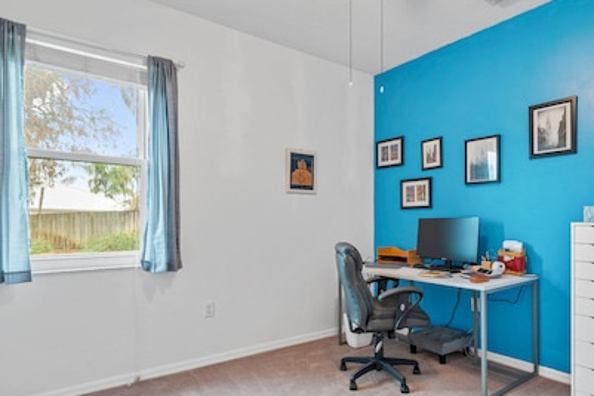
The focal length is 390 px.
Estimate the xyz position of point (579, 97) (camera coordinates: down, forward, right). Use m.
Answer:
(-0.71, 2.56, 2.00)

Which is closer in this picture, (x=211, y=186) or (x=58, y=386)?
(x=58, y=386)

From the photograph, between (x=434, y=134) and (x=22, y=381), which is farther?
(x=434, y=134)

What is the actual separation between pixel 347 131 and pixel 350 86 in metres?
0.48

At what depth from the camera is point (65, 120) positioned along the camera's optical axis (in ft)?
9.45

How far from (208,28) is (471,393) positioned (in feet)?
11.2

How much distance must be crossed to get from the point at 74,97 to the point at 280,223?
71.3 inches

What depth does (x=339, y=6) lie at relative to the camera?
3041 mm

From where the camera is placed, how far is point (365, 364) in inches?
114

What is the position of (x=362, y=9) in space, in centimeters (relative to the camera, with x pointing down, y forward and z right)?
(-145, 307, 53)

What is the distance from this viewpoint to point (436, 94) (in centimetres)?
363

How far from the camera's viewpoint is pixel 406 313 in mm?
2563

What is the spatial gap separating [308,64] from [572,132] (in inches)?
94.5

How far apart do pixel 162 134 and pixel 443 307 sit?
283cm

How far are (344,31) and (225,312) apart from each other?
260 centimetres

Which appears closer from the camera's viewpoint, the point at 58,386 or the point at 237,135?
the point at 58,386

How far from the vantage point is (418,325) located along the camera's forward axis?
259 cm

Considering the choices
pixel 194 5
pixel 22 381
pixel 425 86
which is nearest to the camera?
pixel 22 381

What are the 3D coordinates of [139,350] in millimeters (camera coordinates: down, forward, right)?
(1129, 2940, -1131)

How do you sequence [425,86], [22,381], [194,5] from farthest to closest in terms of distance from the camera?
[425,86]
[194,5]
[22,381]

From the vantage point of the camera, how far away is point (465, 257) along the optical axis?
298 centimetres

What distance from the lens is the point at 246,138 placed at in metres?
3.50

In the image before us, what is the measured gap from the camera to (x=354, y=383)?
102 inches
